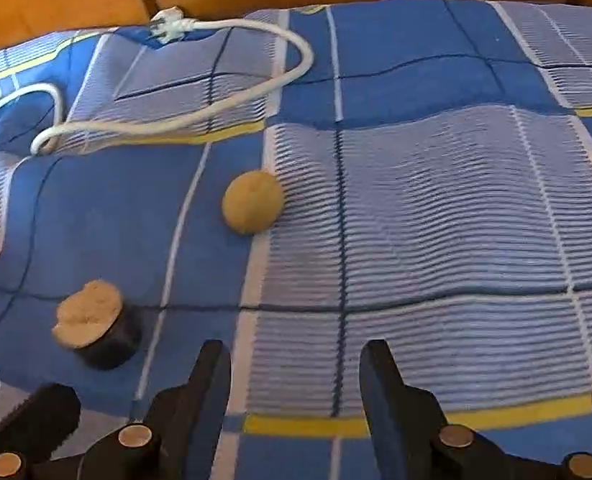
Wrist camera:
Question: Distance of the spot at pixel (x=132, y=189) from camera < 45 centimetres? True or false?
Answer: True

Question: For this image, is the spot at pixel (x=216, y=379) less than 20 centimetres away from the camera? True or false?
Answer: True

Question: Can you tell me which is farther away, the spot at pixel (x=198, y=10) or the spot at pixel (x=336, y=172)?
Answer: spot at pixel (x=198, y=10)

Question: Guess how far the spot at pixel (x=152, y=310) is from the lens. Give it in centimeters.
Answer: 18.2

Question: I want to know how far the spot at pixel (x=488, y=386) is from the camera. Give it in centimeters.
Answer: 13.4

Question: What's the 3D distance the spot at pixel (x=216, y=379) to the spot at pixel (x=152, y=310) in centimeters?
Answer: 9.3

